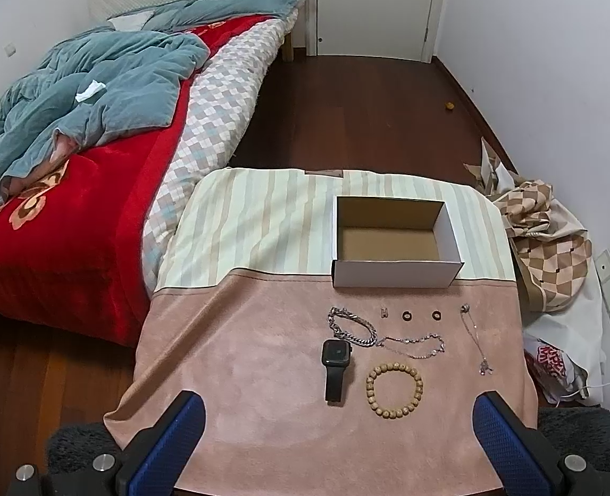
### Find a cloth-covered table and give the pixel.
<237, 362>

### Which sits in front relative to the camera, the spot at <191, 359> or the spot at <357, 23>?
The spot at <191, 359>, by the look of it.

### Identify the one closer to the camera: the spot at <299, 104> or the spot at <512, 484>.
Closer: the spot at <512, 484>

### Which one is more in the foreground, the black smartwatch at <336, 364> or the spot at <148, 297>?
Pretty sure it's the black smartwatch at <336, 364>.

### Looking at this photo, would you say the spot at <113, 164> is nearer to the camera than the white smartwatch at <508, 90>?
I can't see the white smartwatch here.

